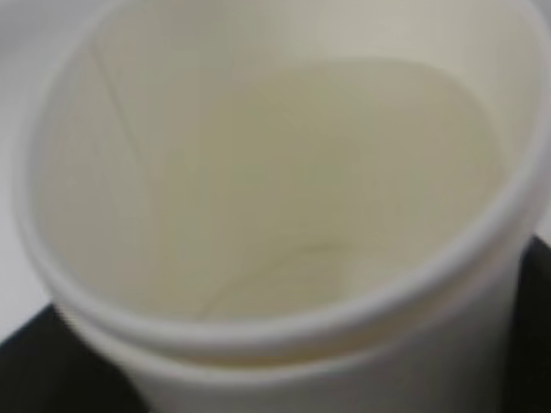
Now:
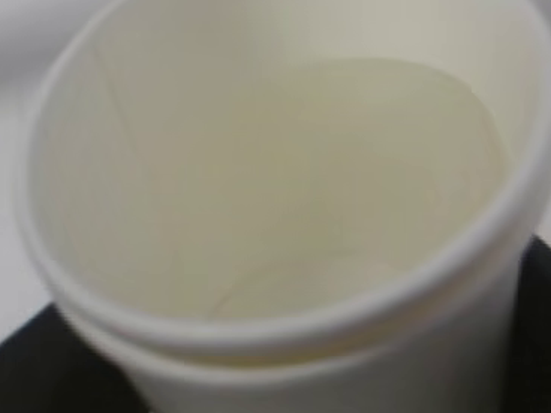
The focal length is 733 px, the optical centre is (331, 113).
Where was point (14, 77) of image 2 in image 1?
[63, 24]
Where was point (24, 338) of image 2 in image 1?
on the gripper
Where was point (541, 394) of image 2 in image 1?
on the gripper
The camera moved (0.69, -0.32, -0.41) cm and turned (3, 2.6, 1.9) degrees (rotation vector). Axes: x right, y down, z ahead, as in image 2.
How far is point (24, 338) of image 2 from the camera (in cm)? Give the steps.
Match in image 1: it moves with the camera, so can't triangulate
Estimated depth: about 8.5 cm
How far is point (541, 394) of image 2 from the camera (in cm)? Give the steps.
Match in image 1: it moves with the camera, so can't triangulate
Estimated depth: about 9.4 cm
